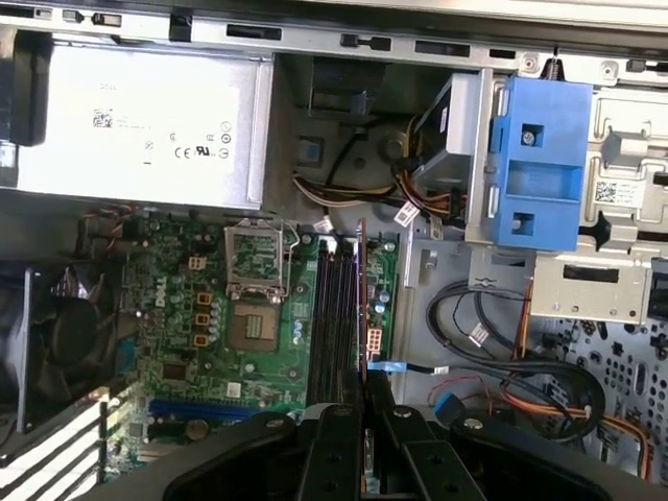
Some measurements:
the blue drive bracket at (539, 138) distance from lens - 20.1 cm
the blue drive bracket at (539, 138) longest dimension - 8.1 cm
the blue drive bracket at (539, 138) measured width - 4.5 cm
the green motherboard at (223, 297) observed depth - 35.8 cm
